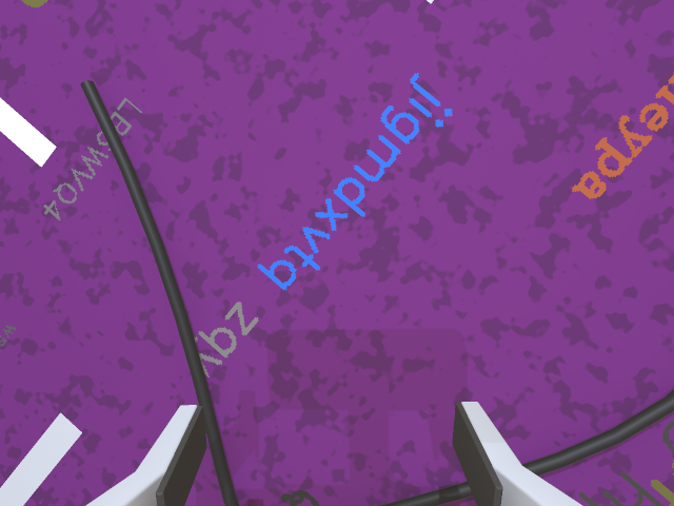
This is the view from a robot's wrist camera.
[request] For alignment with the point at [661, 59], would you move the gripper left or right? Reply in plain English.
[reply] In this image, the point at [661, 59] sits on the gripper's right.
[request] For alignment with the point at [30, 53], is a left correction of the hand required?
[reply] Yes.
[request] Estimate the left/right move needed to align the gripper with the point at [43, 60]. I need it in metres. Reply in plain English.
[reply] To be in line with the point at [43, 60], the fingertips should slide 0.114 m to the left.
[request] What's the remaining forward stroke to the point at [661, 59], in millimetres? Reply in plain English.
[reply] Along the gripper's pointing direction, the point at [661, 59] lies ahead of the fingertips by 62 mm.
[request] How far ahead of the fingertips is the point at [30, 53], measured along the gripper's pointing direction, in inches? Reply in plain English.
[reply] The along-axis distance from the fingertips to the point at [30, 53] works out to 3.6 in.
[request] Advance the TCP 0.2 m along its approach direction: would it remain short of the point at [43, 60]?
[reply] No.
